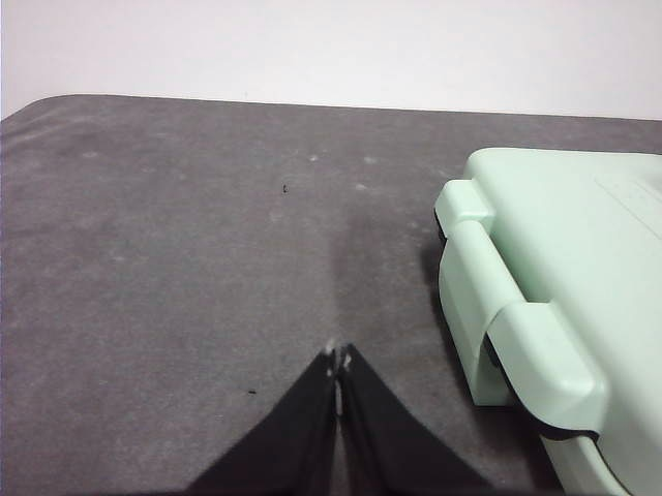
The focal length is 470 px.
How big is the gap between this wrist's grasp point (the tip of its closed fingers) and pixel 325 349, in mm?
156

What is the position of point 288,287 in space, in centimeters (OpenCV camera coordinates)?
(-3.6, 2.8, 32.8)

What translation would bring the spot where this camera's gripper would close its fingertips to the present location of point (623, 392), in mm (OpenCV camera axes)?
(98, 20, 41)

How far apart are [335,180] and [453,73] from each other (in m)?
0.318

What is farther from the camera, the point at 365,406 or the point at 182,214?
the point at 182,214

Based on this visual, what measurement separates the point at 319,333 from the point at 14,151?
408 millimetres

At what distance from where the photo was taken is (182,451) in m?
0.222

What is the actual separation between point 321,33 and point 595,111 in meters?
0.429

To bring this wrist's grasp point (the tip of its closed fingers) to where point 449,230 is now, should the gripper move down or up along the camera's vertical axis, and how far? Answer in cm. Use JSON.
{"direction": "up", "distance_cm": 4.0}

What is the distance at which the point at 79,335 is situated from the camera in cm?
27.9

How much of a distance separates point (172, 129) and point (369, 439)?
56.1cm

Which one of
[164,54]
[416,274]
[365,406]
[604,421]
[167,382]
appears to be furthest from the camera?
[164,54]

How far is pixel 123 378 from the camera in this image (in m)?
0.255

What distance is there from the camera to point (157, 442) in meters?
0.225

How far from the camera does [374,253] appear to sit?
14.57 inches

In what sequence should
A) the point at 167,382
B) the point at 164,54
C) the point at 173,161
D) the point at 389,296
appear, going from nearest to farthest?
the point at 167,382 → the point at 389,296 → the point at 173,161 → the point at 164,54

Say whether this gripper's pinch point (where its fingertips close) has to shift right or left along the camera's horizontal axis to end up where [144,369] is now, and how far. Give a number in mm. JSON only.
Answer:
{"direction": "left", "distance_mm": 108}

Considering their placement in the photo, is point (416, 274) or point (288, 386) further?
point (416, 274)

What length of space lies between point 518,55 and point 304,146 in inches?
13.82

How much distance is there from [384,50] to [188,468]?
1.943 feet

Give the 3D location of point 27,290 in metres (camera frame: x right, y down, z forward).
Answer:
(-0.203, 0.028, 0.308)

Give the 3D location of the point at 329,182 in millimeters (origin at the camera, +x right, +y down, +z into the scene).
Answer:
(-9, -67, 474)

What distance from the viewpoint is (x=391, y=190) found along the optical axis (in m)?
0.466

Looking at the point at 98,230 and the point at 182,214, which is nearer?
the point at 98,230

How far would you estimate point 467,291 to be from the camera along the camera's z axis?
0.243 metres

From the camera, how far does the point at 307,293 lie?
32.3 cm

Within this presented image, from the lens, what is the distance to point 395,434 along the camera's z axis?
7.9cm
